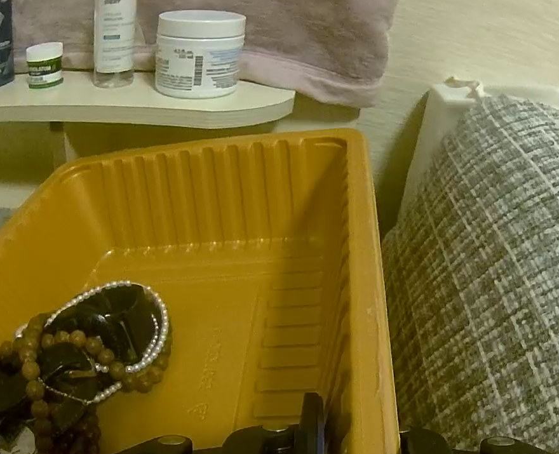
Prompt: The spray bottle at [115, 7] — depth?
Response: The depth is 304 mm.

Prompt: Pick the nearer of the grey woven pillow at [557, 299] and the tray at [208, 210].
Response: The grey woven pillow, it seems.

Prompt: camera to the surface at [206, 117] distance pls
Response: The surface at [206, 117] sits about 306 mm away.

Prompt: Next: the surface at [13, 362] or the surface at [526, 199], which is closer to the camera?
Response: The surface at [13, 362] is the nearer one.

